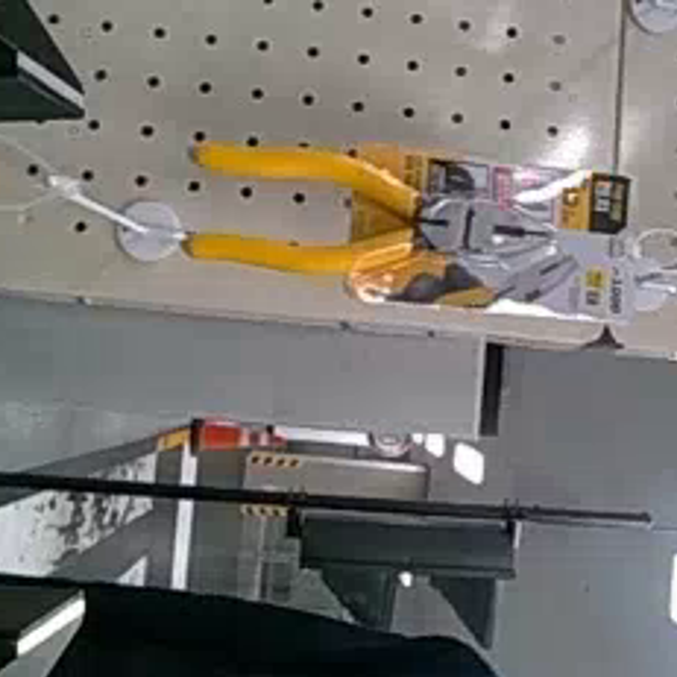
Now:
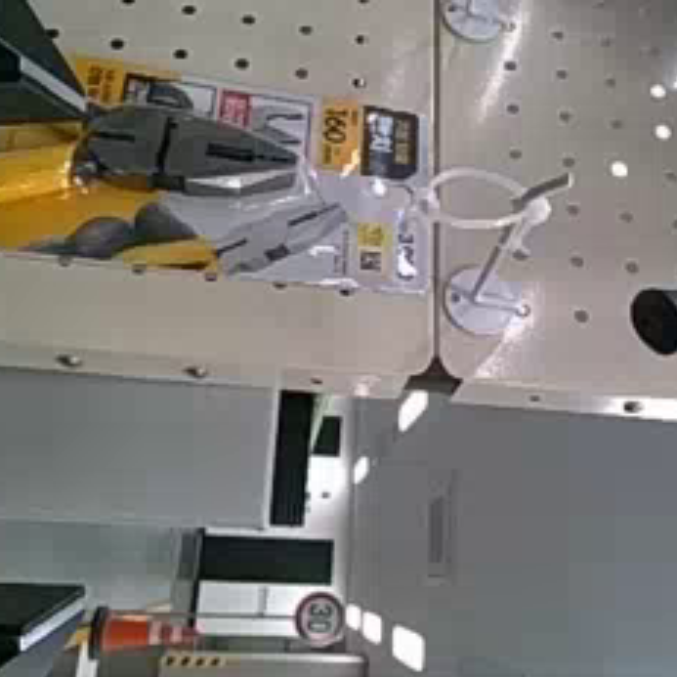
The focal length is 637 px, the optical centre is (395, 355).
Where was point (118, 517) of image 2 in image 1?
[380, 430]
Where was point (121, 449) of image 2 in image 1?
[380, 384]
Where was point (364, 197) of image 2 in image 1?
[589, 250]
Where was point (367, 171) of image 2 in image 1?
[592, 228]
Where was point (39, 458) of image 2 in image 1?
[327, 389]
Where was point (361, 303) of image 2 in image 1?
hidden
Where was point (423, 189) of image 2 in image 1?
[630, 241]
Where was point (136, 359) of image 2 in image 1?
[396, 327]
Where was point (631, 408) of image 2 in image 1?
out of view
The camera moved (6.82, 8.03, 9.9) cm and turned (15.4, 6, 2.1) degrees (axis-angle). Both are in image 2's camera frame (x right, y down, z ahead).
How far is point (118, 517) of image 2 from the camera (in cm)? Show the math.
In image 1: (380, 430)
Lens distortion: small
With the camera's turn undone = (380, 430) rotated by (-15.4, -6, -2.1) degrees = (315, 617)
Disparity in x = 315 - 118 = 197 px
Pixels from centre = 315 - 395 = -80 px
Depth = (focal length · move right - pixels from centre · move ahead) / disparity = (637 · 6.82 - (-80) · 9.9) / 197 = (4344.34 - (-792)) / 197 = 5136.34 / 197 = 26.1 cm
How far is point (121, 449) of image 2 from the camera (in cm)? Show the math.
In image 1: (380, 384)
Lens distortion: small
With the camera's turn undone = (380, 384) rotated by (-15.4, -6, -2.1) degrees = (314, 565)
Disparity in x = 314 - 121 = 193 px
Pixels from centre = 314 - 395 = -81 px
Depth = (focal length · move right - pixels from centre · move ahead) / disparity = (637 · 6.82 - (-81) · 9.9) / 193 = (4344.34 - (-801.9)) / 193 = 5146.24 / 193 = 26.7 cm
